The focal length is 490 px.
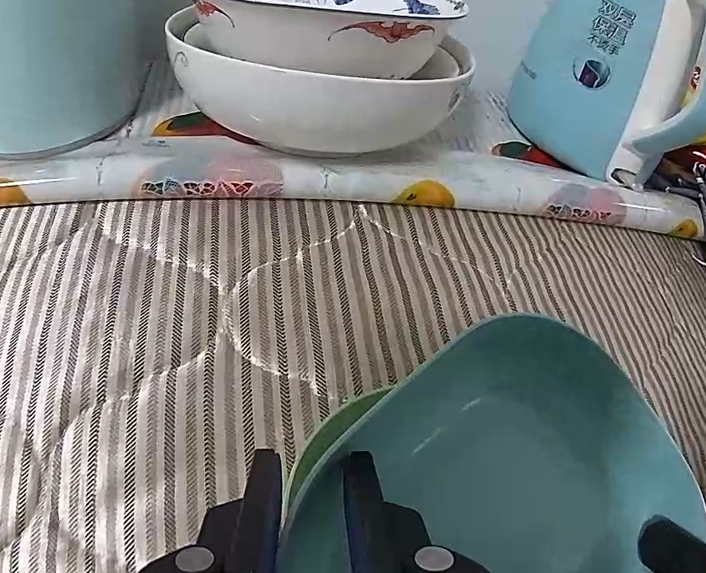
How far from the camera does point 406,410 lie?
0.444ft

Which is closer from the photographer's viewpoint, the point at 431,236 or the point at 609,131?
the point at 431,236

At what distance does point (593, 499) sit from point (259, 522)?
0.420 ft

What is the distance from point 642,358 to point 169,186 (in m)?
0.290

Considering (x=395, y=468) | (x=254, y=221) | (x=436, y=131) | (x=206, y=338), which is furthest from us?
(x=436, y=131)

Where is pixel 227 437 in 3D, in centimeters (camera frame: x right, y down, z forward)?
(-4.9, 5.9, 18.2)

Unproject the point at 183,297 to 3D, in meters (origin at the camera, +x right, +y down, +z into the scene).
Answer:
(-0.079, 0.004, 0.219)

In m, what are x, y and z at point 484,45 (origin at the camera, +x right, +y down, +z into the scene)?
(0.128, -0.231, 0.416)

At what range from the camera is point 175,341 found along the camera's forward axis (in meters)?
0.204

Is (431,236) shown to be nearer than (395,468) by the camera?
No

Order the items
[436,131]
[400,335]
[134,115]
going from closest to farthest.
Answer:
[400,335] → [134,115] → [436,131]

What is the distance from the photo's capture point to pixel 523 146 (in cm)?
38.0

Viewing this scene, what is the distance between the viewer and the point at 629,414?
0.152 meters

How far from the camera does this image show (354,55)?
0.756ft

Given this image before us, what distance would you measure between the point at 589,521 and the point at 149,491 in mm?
163

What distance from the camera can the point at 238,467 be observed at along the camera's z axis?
6.88 inches

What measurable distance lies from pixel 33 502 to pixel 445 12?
0.356 metres

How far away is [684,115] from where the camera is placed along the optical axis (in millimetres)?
258

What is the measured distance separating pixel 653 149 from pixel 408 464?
31.0 centimetres

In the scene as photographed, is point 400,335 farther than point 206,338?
Yes

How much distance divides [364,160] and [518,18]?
0.860ft

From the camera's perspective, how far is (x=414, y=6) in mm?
313

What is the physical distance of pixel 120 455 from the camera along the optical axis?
0.166 meters
